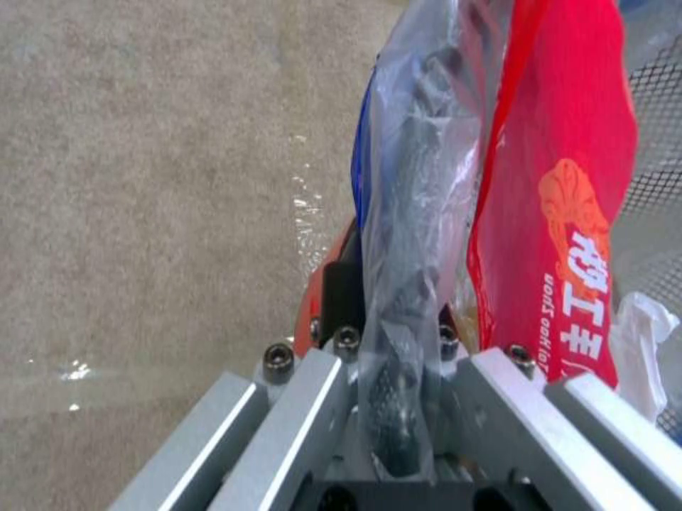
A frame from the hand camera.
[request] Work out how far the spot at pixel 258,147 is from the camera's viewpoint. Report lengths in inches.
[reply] That's 21 in.
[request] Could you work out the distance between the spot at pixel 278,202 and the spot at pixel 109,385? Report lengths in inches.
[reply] About 10 in, straight-line.
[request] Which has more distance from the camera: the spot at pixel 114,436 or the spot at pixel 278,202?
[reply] Probably the spot at pixel 278,202.
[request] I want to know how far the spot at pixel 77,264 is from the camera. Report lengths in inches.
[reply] Around 15 in.
